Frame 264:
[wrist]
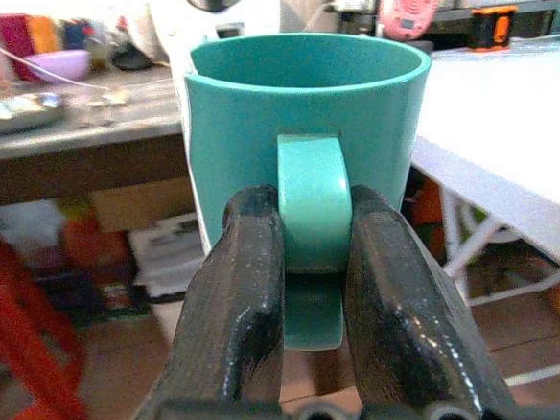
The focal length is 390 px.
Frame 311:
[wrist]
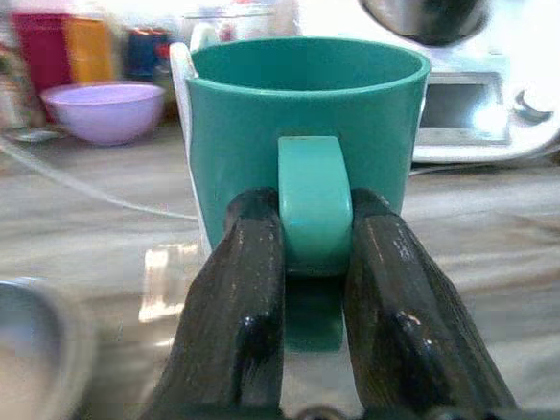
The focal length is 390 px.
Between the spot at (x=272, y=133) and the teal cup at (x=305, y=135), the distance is 0.8 cm.
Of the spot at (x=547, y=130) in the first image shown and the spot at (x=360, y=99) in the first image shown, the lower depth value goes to the spot at (x=360, y=99) in the first image shown.
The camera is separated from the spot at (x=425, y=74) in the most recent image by 10.9 cm.
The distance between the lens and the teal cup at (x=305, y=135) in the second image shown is 9.4 cm.
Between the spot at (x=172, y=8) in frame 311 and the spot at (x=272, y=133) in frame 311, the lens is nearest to the spot at (x=272, y=133) in frame 311.
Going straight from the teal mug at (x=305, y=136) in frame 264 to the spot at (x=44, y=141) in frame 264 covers 54.9 cm.
